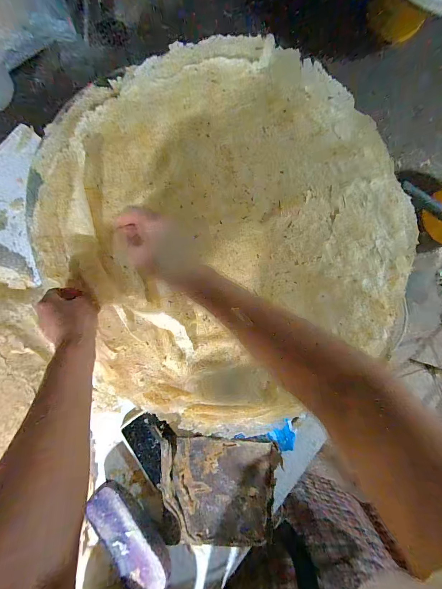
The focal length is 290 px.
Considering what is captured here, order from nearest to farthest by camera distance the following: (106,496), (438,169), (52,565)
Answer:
(52,565) < (106,496) < (438,169)

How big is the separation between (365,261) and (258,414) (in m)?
0.317

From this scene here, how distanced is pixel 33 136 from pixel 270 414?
64.2cm

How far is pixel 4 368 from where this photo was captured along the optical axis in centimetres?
46.2

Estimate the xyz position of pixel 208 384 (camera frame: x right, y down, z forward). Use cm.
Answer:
(-2.0, 14.0, 44.7)

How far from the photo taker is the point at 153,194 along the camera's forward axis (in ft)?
1.601

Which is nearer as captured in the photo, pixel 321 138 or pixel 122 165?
pixel 122 165

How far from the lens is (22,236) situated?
1.683 feet

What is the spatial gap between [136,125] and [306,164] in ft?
1.014

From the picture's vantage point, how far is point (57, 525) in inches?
9.44

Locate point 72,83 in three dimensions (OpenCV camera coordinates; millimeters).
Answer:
(-556, -788, 1075)

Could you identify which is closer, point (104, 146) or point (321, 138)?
point (104, 146)

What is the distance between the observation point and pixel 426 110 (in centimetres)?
129.2

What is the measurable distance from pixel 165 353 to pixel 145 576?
31.8cm

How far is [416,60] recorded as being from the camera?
1.235 m

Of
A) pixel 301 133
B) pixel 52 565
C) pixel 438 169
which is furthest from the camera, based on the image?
pixel 438 169

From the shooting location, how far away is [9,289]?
49.1 cm

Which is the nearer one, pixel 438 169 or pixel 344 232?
pixel 344 232

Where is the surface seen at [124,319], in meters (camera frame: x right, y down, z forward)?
(-0.151, 0.040, 0.450)

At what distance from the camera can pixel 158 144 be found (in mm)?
503

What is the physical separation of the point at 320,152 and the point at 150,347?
46.3 centimetres

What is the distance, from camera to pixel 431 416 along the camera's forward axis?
1.120m

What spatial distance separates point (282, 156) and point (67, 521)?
577mm
